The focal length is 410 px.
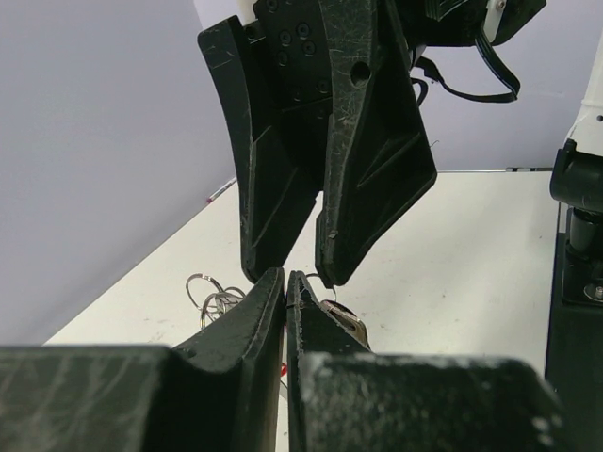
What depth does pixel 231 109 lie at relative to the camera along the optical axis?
189mm

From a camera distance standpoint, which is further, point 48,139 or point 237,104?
point 48,139

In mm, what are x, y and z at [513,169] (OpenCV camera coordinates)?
(401, -106, 770)

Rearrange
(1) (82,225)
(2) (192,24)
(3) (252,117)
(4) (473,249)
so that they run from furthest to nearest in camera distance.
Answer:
(2) (192,24), (1) (82,225), (4) (473,249), (3) (252,117)

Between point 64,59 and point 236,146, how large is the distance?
27.15 inches

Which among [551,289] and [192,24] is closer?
[551,289]

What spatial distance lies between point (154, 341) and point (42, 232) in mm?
294

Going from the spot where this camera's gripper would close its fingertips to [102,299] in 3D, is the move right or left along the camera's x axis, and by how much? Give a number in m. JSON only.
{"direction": "left", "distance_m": 0.357}

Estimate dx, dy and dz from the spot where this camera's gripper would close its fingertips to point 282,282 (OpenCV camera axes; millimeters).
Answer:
(-1, 0, -14)

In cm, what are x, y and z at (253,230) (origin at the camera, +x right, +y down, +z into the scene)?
(-2.0, 0.2, 17.3)

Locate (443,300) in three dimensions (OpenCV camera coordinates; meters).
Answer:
(0.180, 0.095, 0.515)

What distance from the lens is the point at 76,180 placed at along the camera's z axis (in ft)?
2.421

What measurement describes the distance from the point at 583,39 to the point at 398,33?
2.139ft

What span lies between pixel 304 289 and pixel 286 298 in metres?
0.011

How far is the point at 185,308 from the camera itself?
25.48 inches

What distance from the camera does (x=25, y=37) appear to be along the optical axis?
0.649m

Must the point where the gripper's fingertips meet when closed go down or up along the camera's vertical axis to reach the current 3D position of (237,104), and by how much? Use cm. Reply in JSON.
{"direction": "up", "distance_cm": 7.4}

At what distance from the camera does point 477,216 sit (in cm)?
65.1

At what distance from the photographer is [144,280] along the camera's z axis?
0.758 m

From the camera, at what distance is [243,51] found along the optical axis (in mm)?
182

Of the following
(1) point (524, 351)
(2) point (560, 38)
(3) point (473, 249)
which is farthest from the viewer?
(2) point (560, 38)

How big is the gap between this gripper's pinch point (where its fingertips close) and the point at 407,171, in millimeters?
79

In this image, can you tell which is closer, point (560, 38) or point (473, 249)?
point (473, 249)

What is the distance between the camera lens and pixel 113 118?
0.788m

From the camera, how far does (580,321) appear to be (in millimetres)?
433

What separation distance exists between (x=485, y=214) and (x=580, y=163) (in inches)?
8.76
